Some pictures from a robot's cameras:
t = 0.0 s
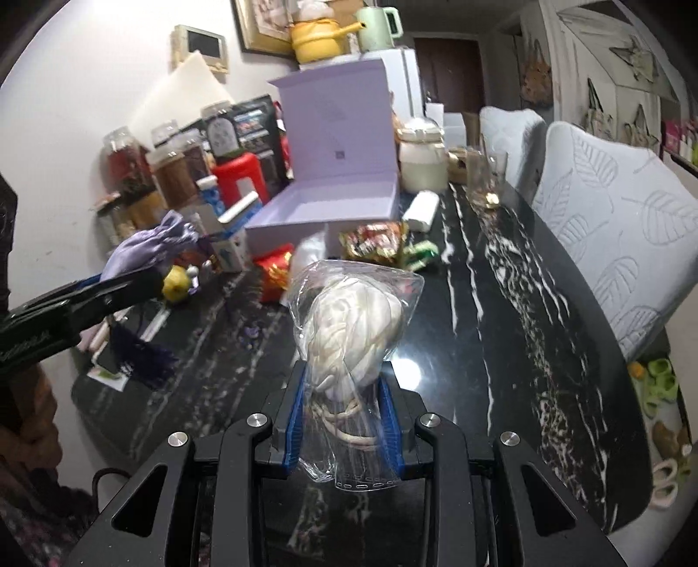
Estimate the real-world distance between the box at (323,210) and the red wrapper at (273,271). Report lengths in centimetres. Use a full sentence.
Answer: The red wrapper at (273,271) lies at a distance from the box at (323,210) of about 25.4 centimetres.
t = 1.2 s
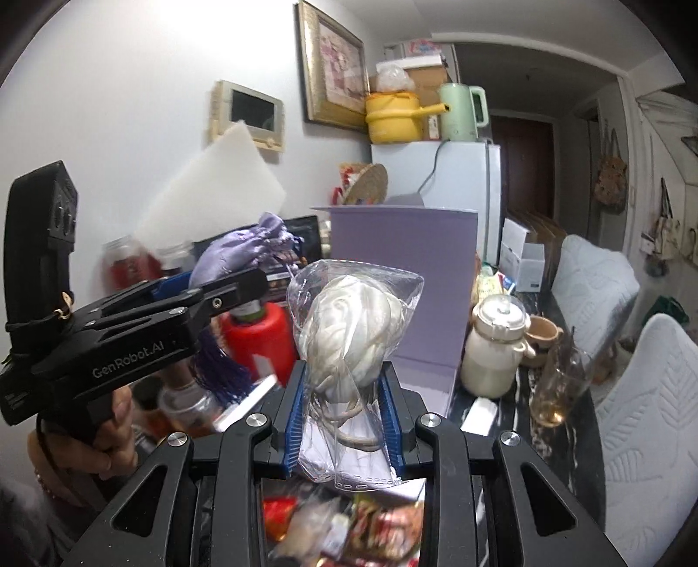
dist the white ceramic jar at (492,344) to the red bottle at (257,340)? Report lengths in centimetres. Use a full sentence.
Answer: A string stretched from the white ceramic jar at (492,344) to the red bottle at (257,340) would measure 33.0 centimetres.
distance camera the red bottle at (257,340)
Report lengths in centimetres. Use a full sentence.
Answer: Relative to the camera, the red bottle at (257,340) sits at a depth of 35.6 centimetres.
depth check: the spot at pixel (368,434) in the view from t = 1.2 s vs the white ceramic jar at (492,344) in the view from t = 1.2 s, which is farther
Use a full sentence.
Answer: In terms of distance to the camera, between the spot at pixel (368,434) in the view from t = 1.2 s and the white ceramic jar at (492,344) in the view from t = 1.2 s the larger belongs to the white ceramic jar at (492,344) in the view from t = 1.2 s.
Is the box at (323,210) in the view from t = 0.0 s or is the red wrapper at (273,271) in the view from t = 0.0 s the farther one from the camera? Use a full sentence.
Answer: Comparing the red wrapper at (273,271) in the view from t = 0.0 s and the box at (323,210) in the view from t = 0.0 s, the more distant object is the box.
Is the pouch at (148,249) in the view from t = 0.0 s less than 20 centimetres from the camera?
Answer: Yes.
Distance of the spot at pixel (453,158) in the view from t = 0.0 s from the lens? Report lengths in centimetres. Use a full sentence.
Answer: Along the camera's viewing axis, the spot at pixel (453,158) in the view from t = 0.0 s is 46.7 centimetres out.
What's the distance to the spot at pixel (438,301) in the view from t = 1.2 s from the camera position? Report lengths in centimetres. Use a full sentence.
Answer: Measured from the camera, the spot at pixel (438,301) in the view from t = 1.2 s is 36.4 centimetres away.
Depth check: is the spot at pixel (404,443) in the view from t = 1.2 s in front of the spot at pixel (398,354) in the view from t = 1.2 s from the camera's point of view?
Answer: Yes.
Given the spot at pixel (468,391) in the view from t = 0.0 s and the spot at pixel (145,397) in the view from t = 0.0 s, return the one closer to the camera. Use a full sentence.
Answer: Comparing the spot at pixel (468,391) in the view from t = 0.0 s and the spot at pixel (145,397) in the view from t = 0.0 s, the smaller distance from the camera belongs to the spot at pixel (468,391) in the view from t = 0.0 s.
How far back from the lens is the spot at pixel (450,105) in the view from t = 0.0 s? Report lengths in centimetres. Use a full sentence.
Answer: Relative to the camera, the spot at pixel (450,105) in the view from t = 0.0 s sits at a depth of 284.9 centimetres.
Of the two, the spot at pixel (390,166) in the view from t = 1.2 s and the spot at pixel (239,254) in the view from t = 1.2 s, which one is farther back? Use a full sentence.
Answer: Ranking the spot at pixel (390,166) in the view from t = 1.2 s and the spot at pixel (239,254) in the view from t = 1.2 s by depth, the farther comes out as the spot at pixel (390,166) in the view from t = 1.2 s.
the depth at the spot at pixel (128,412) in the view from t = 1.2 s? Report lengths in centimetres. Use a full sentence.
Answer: The spot at pixel (128,412) in the view from t = 1.2 s appears at a camera distance of 10.8 centimetres.
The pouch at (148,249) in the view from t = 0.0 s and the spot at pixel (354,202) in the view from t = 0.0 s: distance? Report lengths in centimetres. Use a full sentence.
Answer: The distance from the pouch at (148,249) in the view from t = 0.0 s to the spot at pixel (354,202) in the view from t = 0.0 s is 45.4 centimetres.
